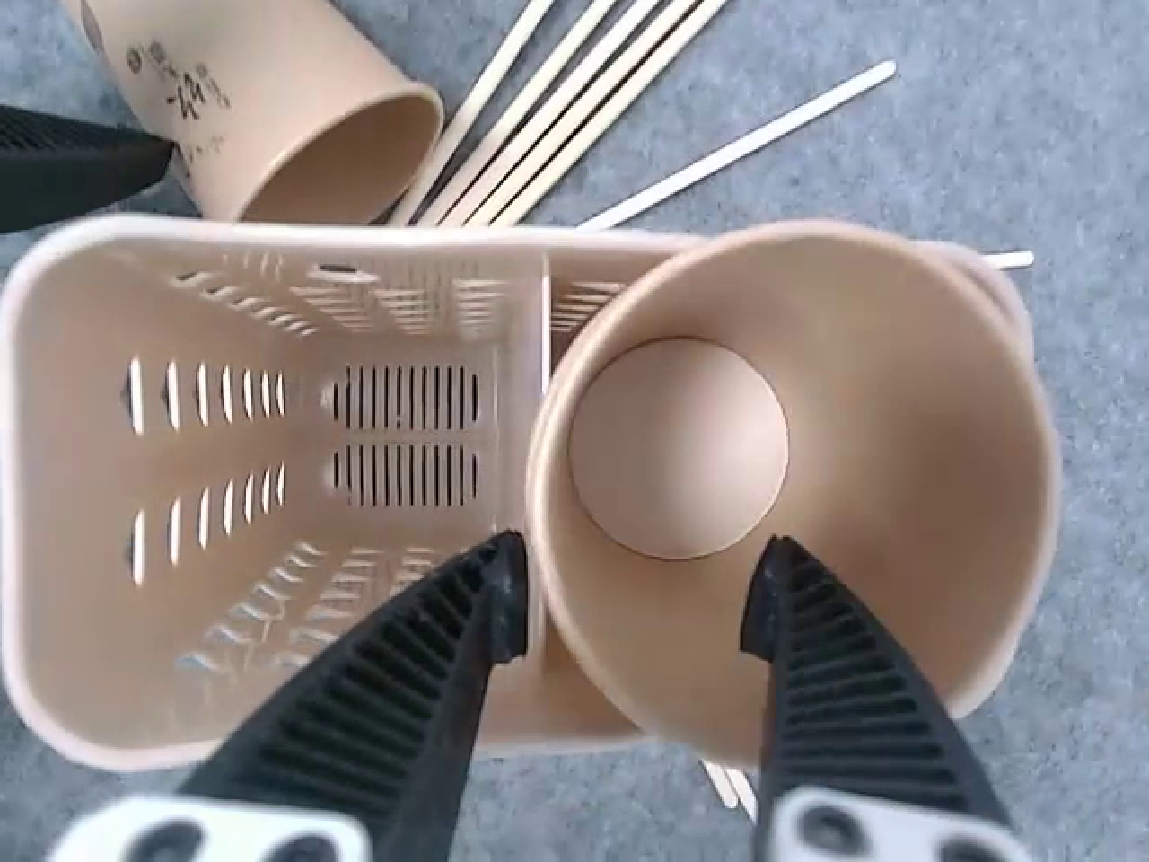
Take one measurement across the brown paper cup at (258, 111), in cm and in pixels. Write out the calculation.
Actual size: about 8.4 cm
Edges: (135, 111), (440, 111)
Apparent size = 440 - 135 = 305 px
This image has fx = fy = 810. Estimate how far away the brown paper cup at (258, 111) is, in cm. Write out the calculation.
Distance = focal length * actual size / apparent size = 810 * 8.4 / 305 = 22.3 cm
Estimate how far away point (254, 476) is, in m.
0.229
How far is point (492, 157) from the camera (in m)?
0.293
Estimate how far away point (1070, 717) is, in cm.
33.7
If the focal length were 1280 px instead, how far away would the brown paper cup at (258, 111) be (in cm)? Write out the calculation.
Distance = focal length * actual size / apparent size = 1280 * 8.4 / 305 = 35.3 cm
